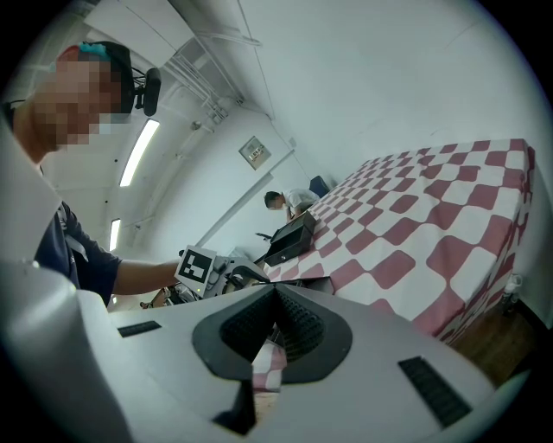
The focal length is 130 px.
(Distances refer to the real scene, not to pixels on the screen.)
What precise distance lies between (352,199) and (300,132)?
61.34 inches

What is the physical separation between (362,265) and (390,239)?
94 mm

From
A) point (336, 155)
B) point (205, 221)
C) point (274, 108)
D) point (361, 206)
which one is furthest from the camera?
point (205, 221)

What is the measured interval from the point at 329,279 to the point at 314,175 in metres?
2.45

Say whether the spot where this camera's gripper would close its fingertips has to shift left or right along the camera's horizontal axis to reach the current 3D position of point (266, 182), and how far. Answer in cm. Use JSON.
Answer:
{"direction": "left", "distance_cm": 19.6}

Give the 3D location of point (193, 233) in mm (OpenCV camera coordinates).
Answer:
(-2145, 333, 3072)

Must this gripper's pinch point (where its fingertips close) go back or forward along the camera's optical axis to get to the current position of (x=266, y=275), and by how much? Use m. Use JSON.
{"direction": "forward", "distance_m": 0.201}

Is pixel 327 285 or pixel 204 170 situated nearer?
pixel 327 285

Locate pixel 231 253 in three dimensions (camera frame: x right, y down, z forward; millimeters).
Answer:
(-918, 684, 2538)

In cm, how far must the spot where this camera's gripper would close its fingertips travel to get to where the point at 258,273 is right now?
21.0

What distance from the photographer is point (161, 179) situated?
2396mm

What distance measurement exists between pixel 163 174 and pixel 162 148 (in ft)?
2.14

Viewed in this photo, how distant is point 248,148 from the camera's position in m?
2.44

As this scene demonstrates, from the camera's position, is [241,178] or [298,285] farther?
[241,178]

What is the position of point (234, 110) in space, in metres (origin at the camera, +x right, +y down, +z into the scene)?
(-0.884, -2.340, 2.220)

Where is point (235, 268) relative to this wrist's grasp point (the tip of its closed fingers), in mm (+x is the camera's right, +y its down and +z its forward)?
(-86, 58, 176)

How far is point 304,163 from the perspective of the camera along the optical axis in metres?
2.40

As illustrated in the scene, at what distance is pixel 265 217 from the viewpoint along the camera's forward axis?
2.90 metres

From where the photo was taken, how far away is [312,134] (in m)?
1.37

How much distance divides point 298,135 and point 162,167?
2.98m

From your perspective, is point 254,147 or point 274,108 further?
point 254,147

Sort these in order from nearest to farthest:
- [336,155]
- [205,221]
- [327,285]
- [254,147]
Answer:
1. [327,285]
2. [336,155]
3. [254,147]
4. [205,221]

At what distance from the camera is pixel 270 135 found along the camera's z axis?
91.58 inches

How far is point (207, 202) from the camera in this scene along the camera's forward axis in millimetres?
2817

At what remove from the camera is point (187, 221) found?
9.806 ft

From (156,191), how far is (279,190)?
9.944 feet

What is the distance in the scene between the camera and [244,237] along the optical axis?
3069mm
